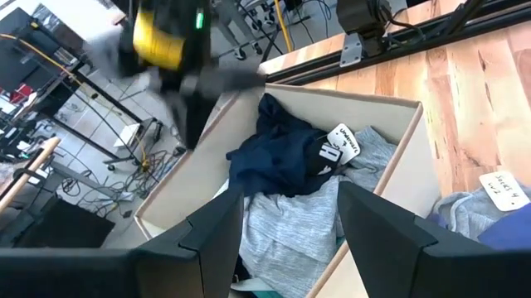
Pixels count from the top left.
- If you were moving the white tag at (502, 187) instead, would you move it right or left, as the camera sees it, to put it dead centre?
- left
- Hooking the white tag at (502, 187) and towing it leftward across the picture would take it which way, toward the centre or away from the centre?
- toward the centre
